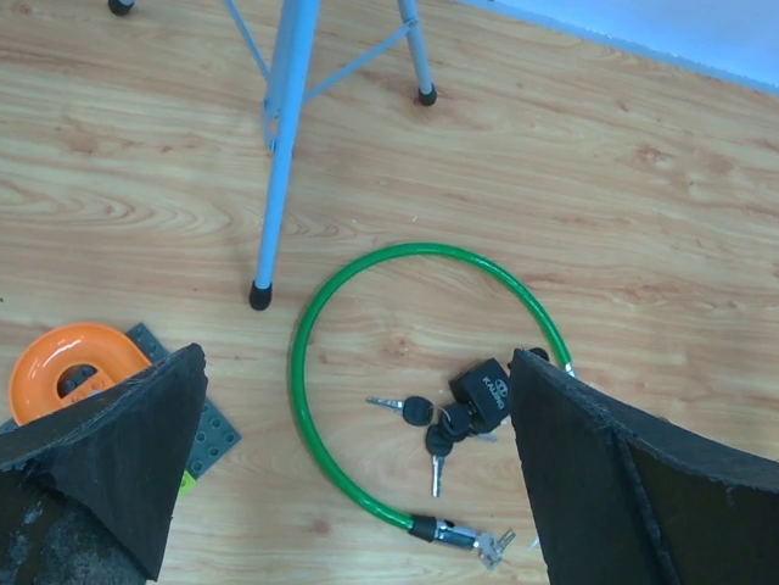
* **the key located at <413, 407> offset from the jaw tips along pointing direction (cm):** 14.4
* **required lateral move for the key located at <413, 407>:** right
